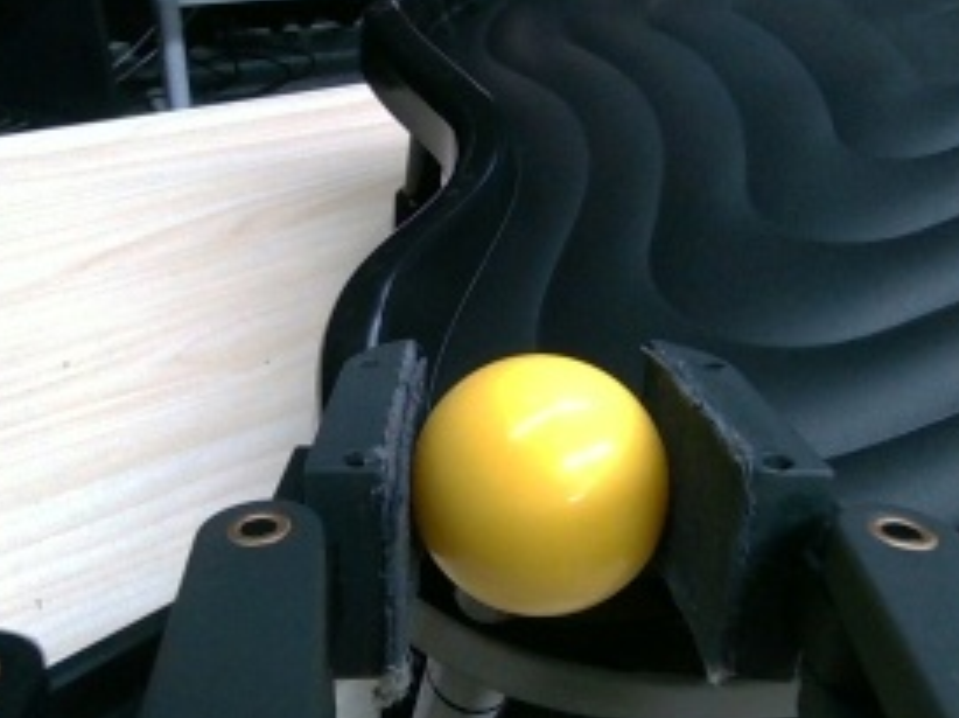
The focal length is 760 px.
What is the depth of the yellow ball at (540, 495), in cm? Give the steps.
Physical size: about 3.0 cm
Endpoints: (540, 355), (540, 614)
Size in the image = 614 - 355 = 259 px
Distance from the camera = focal length * physical size / size in the image = 760 * 3.0 / 259 = 8.8 cm
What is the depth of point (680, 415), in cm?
8.9
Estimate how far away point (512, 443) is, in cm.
8.6
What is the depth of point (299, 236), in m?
0.337
